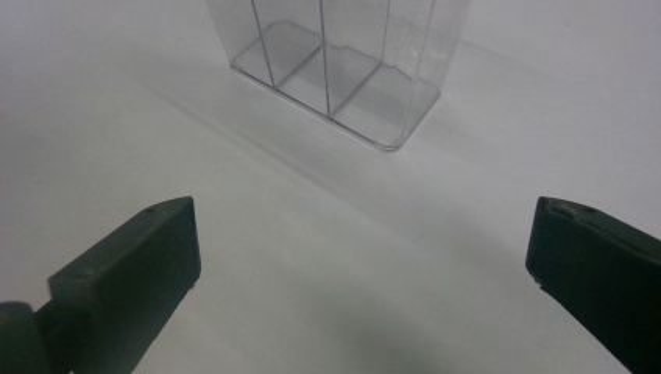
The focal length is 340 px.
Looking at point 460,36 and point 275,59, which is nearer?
point 275,59

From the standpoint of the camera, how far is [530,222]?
0.16 meters

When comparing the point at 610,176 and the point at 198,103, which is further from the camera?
the point at 198,103

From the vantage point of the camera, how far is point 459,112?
0.633 feet

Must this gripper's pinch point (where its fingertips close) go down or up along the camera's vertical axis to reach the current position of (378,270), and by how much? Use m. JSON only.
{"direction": "down", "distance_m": 0.031}

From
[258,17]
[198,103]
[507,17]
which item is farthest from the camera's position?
[507,17]

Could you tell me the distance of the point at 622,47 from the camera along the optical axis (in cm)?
21.0

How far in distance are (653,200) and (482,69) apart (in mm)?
110

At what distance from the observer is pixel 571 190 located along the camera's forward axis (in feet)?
0.54

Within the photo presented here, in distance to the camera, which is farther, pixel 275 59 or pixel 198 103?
pixel 198 103

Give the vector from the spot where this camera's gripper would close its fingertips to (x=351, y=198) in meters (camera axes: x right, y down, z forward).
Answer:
(0.002, 0.000, 0.057)

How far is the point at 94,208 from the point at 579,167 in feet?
0.82

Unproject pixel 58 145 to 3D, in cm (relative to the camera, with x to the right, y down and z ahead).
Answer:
(-15.7, -2.4, 19.5)

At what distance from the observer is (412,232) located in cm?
15.9

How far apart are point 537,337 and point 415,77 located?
0.493 feet

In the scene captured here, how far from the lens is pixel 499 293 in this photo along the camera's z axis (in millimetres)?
144

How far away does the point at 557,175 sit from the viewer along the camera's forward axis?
6.70 inches

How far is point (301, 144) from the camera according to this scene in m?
0.19

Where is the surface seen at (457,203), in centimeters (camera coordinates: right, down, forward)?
(6.2, 0.8, 16.6)

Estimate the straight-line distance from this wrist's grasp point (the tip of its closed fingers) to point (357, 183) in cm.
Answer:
6.2

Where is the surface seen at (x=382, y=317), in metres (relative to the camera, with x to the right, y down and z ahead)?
(0.022, 0.055, 0.142)

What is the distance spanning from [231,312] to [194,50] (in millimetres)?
178

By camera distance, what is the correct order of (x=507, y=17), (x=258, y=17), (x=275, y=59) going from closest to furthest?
(x=258, y=17), (x=275, y=59), (x=507, y=17)

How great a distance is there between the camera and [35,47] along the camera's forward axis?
239 millimetres

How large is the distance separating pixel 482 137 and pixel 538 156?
0.096 feet

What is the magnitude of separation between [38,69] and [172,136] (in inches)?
4.83

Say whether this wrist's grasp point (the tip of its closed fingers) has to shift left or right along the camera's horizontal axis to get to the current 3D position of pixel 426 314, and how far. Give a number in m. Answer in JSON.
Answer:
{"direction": "right", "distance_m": 0.032}
